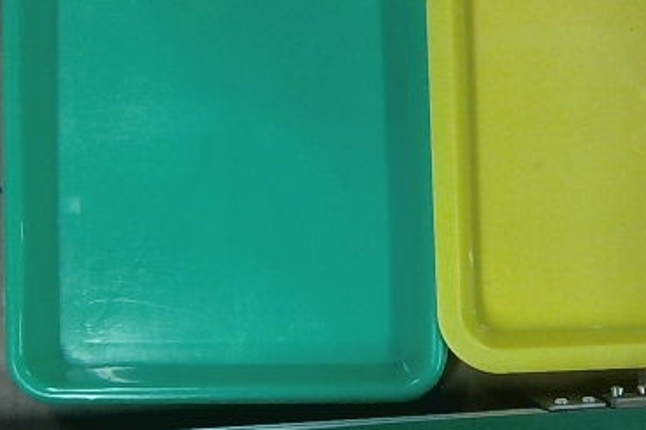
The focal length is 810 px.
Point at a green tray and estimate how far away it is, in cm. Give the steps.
Location: (220, 230)
Opposite edges: (6, 158), (427, 152)
Span in the image = √((427 − 6)² + (158 − 152)²) = 421 px
Actual span ≈ 24.4 cm
Distance from the camera = focal length × actual span / span in the image = 810 × 24.4 / 421 = 46.9 cm
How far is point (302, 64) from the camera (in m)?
0.492
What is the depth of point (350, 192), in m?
0.496
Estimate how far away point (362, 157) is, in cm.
49.6
